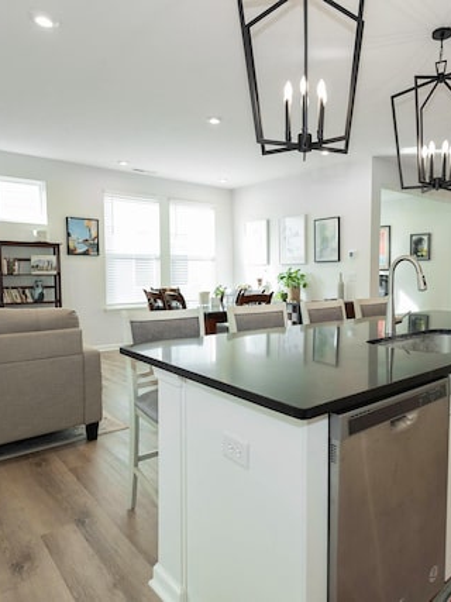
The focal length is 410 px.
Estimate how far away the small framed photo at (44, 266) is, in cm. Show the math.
Opposite edges: (30, 264), (58, 264)
True size ≈ 38.7 cm
Size in pixels = 58 - 30 = 28 px
Distance from the camera = focal length · true size / size in pixels = 410 · 38.7 / 28 = 566.7 cm
